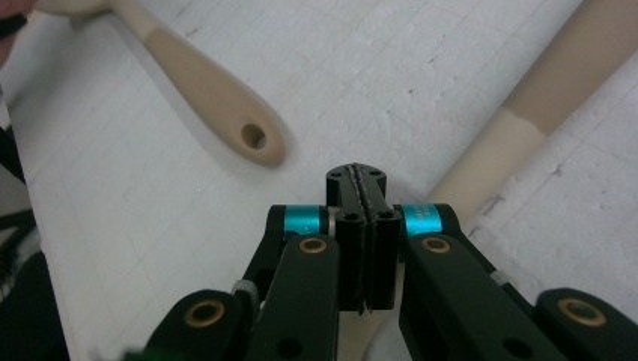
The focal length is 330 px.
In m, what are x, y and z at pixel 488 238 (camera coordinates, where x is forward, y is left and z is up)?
(0.097, -0.050, -0.017)

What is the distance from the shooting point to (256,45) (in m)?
0.169

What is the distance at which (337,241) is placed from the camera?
0.248 feet

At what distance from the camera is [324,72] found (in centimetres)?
14.4

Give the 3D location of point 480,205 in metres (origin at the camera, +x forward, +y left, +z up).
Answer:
(0.100, -0.050, -0.008)

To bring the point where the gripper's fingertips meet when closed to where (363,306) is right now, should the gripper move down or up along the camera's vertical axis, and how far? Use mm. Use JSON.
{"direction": "down", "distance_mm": 24}

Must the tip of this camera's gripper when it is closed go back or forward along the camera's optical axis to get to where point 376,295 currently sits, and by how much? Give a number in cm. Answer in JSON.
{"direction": "back", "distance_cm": 3.5}

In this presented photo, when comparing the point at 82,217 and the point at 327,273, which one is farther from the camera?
the point at 82,217

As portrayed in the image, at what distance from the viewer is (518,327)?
4.8cm

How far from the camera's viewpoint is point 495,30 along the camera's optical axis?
119mm

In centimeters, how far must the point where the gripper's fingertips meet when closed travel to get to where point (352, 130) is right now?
3.1

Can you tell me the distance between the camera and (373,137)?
0.124 m

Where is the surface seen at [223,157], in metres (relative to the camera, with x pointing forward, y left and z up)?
(0.151, 0.044, 0.011)

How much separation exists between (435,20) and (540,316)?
11.6 centimetres

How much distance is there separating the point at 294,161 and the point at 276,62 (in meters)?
0.057

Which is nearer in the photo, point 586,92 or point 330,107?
point 586,92

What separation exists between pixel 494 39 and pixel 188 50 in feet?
0.461

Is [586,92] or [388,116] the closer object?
[586,92]

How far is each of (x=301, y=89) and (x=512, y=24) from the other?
84 millimetres

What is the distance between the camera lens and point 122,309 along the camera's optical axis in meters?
0.144

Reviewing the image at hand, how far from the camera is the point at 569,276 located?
0.086 m

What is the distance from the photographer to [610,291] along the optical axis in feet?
0.268

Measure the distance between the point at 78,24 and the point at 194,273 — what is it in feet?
0.849

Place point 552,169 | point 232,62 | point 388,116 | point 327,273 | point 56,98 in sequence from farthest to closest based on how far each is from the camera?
point 56,98 → point 232,62 → point 388,116 → point 552,169 → point 327,273

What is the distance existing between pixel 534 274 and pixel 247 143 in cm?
10.5

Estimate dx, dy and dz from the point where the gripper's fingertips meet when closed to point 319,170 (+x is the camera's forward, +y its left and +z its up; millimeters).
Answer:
(16, 9, 10)

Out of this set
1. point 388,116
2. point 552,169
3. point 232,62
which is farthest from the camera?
point 232,62
